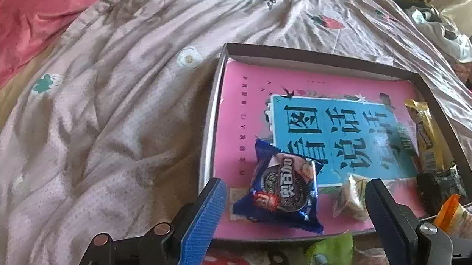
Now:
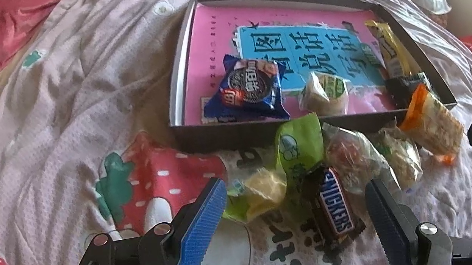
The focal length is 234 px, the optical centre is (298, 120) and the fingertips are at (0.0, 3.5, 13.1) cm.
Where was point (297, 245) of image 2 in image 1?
out of view
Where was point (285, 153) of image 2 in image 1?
out of view
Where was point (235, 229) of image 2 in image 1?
out of view
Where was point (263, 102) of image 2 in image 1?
[298, 212]
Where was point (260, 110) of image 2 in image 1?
[294, 219]
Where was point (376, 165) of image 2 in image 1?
out of view
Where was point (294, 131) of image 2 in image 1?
[327, 250]
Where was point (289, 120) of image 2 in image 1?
[324, 236]
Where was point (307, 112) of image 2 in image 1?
[342, 227]
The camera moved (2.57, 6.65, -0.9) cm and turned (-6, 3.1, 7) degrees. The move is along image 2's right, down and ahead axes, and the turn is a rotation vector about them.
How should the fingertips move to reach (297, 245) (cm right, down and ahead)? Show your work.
In image 1: out of view, so can't triangulate
Depth: about 15.4 cm
Right of the camera: about 0.0 cm
Down from the camera: about 9.2 cm
Offset = (right, down, depth) - fingertips = (0.0, 9.2, 15.4) - (0.0, 3.5, 13.1) = (0.0, 5.7, 2.3) cm
Is that point where the fingertips would close? no
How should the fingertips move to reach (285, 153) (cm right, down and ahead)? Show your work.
In image 1: out of view, so can't triangulate
Depth: about 16.3 cm
Right of the camera = (x - centre x) * depth / focal length = (285 - 298) * 16.3 / 234 = -0.9 cm
Down from the camera = (y - centre y) * depth / focal length = (153 - 120) * 16.3 / 234 = 2.3 cm
Offset = (right, down, depth) - fingertips = (-0.9, 2.3, 16.3) - (0.0, 3.5, 13.1) = (-0.9, -1.2, 3.2) cm
Is that point where the fingertips would close? no
